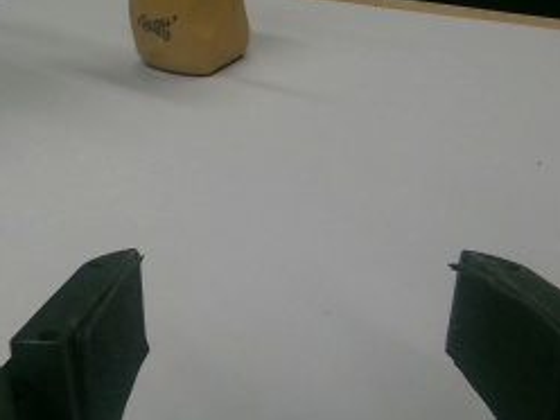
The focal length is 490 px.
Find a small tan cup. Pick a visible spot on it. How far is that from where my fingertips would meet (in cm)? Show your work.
Where the fingertips would meet: pixel (293, 292), depth ≈ 11.2 cm
Small tan cup: pixel (188, 30), depth ≈ 31.6 cm
Ahead = object depth − fingertip depth = 31.6 − 11.2 = 20.4 cm
Right of the fingertips ≈ -5.1 cm
Down from the fingertips ≈ -15.7 cm
Straight-line distance = √(ahead² + right² + down²) = √(20.4² + (-5.1)² + (-15.7)²) = 26.2 cm
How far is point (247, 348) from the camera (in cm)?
16.6
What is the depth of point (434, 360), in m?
0.157
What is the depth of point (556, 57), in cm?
32.0
